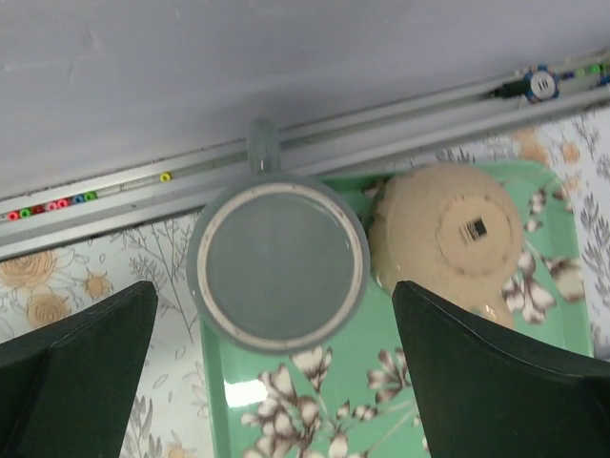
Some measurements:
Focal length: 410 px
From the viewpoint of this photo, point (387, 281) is 26.6 centimetres away.
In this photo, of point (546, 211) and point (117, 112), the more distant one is point (546, 211).
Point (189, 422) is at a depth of 29.4 centimetres.
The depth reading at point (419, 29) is 23.2 centimetres.
